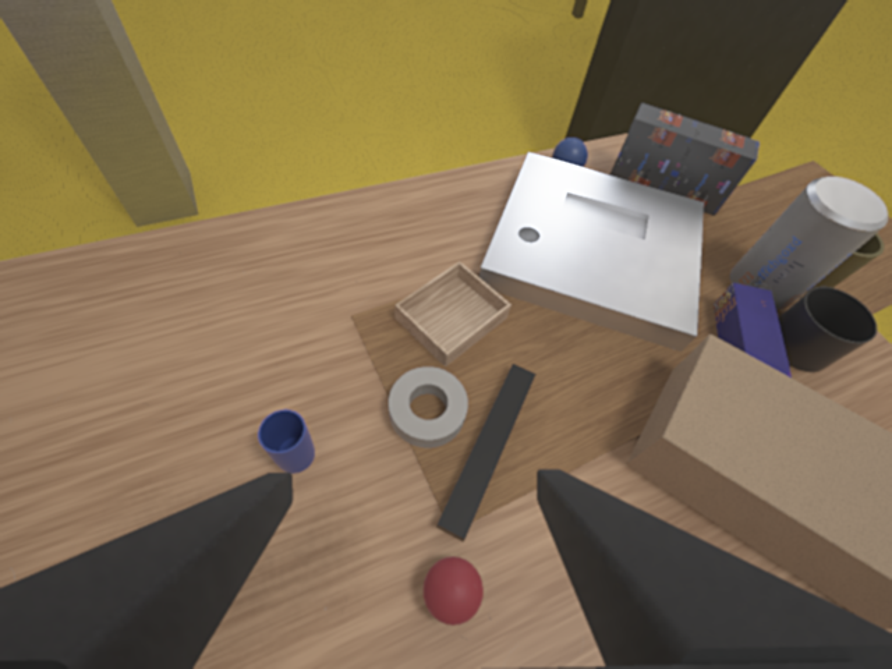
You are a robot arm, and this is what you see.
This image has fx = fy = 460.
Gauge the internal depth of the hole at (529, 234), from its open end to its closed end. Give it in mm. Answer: ~20 millimetres.
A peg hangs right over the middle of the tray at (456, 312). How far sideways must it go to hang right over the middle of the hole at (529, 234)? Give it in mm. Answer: ~118 millimetres.
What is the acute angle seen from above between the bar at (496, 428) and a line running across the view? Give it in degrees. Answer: ~64 degrees.
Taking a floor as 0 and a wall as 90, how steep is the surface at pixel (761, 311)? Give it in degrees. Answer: ~0 degrees.
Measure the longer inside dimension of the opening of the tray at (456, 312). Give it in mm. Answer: ~78 millimetres.
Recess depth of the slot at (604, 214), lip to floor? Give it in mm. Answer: ~7 millimetres.
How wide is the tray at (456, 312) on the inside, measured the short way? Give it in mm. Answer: ~64 millimetres.
